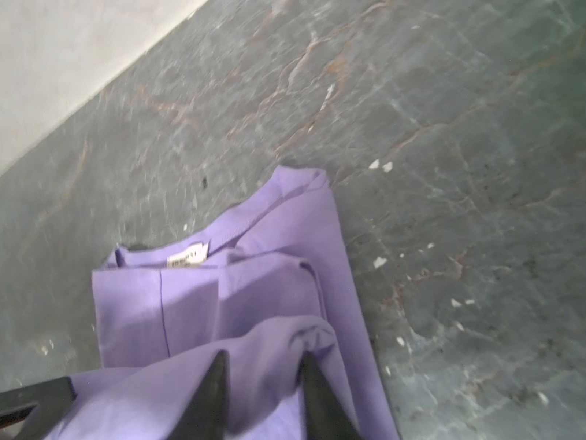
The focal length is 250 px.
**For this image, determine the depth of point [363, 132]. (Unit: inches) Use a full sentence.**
From the viewpoint of this photo, point [363, 132] is 6 in away.

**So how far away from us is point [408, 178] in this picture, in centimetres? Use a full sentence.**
The estimated depth of point [408, 178] from the camera is 15 cm.

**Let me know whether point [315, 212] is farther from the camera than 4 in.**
Yes.

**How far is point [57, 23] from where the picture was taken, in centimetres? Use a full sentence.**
Point [57, 23] lies at roughly 23 cm from the camera.

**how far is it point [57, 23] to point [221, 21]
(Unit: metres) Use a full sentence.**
In the real scene, point [57, 23] and point [221, 21] are separated by 0.18 m, point to point.

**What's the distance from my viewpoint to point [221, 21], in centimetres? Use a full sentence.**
Relative to the camera, point [221, 21] sits at a depth of 22 cm.

